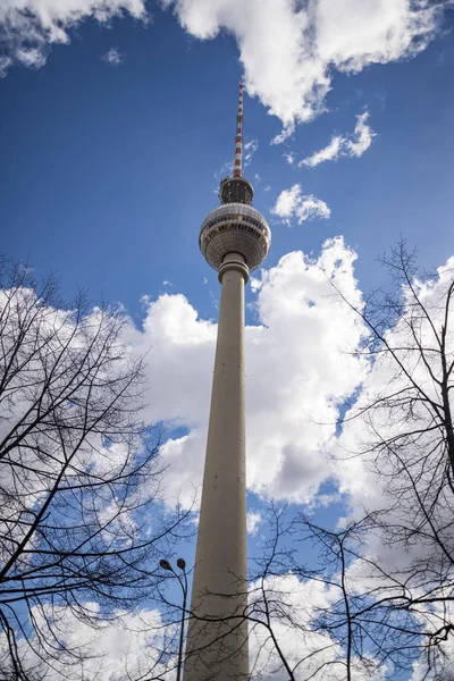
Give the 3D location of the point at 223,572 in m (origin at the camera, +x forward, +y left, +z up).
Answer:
(20.44, 0.18, -10.36)

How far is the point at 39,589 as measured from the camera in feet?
21.0

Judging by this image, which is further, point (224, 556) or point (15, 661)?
point (224, 556)

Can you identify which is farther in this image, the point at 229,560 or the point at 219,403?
the point at 219,403

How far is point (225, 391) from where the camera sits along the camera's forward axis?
27750mm

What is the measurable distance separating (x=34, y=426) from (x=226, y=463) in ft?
57.6

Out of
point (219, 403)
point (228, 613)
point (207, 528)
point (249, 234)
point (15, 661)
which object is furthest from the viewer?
point (249, 234)

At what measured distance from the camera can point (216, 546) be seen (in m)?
21.4

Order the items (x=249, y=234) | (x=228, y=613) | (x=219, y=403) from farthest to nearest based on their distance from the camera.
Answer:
(x=249, y=234)
(x=219, y=403)
(x=228, y=613)

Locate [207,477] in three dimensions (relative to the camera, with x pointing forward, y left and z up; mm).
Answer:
(24469, 1061, -7308)

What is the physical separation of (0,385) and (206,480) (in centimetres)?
1818

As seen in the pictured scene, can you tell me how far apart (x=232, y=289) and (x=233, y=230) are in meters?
7.21

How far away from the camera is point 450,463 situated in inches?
262

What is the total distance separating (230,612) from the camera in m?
17.8

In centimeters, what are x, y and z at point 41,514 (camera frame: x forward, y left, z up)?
(697, 283, -265)

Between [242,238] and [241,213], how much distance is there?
251cm

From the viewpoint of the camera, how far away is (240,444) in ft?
83.5

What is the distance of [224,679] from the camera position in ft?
56.6

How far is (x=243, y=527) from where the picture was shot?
73.9 ft

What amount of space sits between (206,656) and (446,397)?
53.2 ft

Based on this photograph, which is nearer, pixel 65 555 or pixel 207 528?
pixel 65 555

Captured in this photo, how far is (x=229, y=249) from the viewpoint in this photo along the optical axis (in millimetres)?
39781

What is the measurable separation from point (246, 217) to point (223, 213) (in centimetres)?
220
